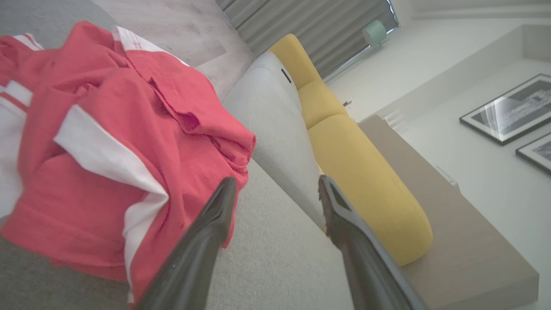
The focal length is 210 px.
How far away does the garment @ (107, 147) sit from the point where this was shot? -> around 0.4 feet
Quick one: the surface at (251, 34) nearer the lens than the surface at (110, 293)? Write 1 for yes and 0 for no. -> 0
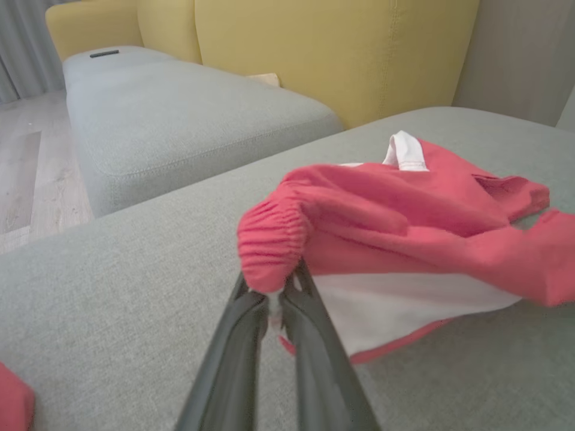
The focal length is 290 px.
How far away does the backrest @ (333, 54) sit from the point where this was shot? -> around 2.4 feet
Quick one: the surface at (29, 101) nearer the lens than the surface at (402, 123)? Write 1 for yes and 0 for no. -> 0
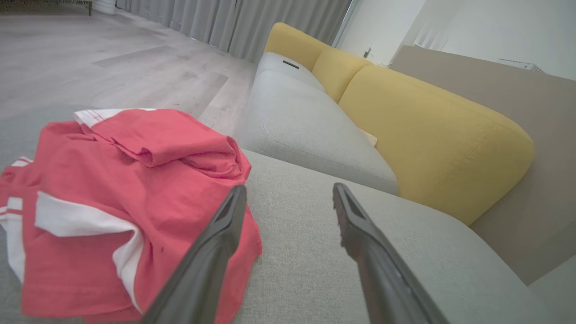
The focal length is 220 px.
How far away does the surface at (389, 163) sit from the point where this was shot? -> around 3.1 feet
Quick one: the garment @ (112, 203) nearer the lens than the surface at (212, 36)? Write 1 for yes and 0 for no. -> 1
